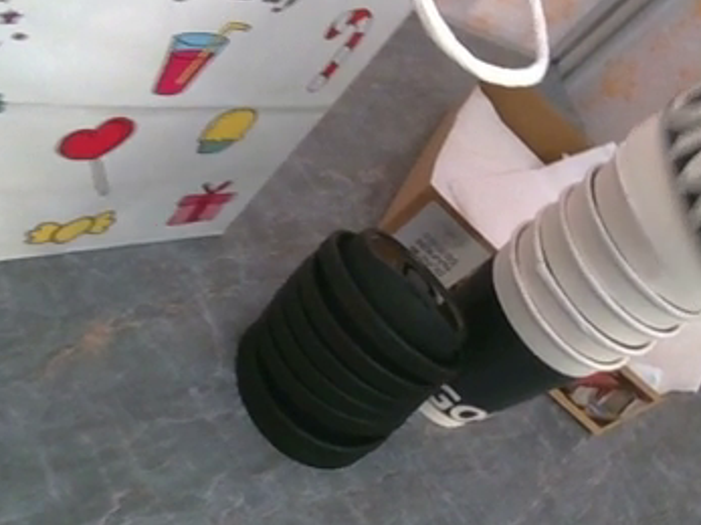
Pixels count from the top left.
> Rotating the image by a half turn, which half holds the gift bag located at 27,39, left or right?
right
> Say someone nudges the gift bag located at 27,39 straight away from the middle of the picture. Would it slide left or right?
left
